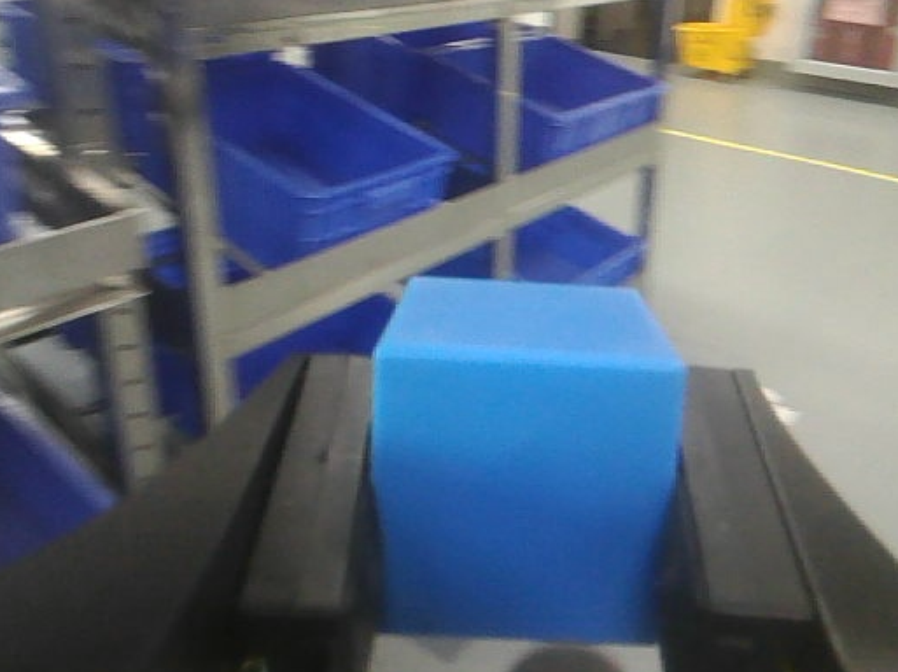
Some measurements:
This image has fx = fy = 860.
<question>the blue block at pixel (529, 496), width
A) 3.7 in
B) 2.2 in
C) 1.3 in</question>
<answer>C</answer>
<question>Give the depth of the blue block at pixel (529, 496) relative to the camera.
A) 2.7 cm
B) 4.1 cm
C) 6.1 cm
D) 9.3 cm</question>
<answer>D</answer>
